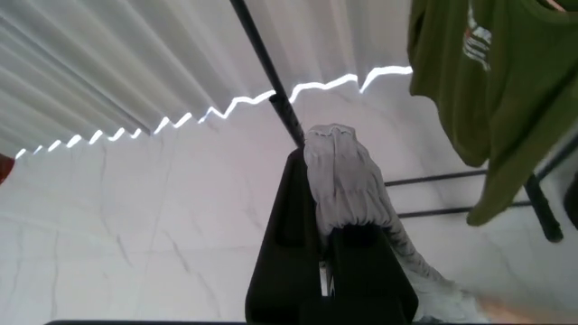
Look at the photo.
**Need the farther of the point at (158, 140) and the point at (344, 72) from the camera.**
point at (158, 140)

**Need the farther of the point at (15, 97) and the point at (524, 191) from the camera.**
point at (15, 97)

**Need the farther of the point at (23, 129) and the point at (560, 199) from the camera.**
point at (23, 129)

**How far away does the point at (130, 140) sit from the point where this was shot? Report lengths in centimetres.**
186

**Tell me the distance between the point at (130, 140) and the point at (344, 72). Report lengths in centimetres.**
138

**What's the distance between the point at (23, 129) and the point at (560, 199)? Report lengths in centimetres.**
290

